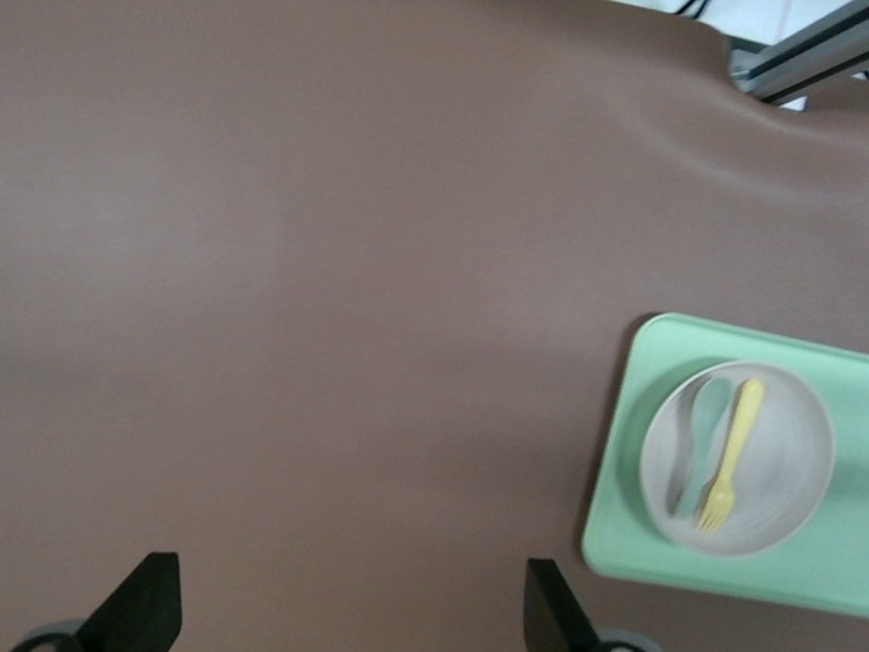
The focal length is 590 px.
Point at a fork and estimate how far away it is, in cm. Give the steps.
Position in the image: (733, 456)
Edge pixels: (709, 531), (758, 380)
Size in the image = sqrt((758 - 709)^2 + (531 - 380)^2) = 159 px
Actual size ≈ 15.6 cm
Depth = focal length * actual size / size in the image = 590 * 15.6 / 159 = 57.9 cm
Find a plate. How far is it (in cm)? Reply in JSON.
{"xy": [788, 468], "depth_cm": 58.0}
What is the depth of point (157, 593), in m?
0.14
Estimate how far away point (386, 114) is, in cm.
52.1
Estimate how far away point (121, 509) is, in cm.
54.6
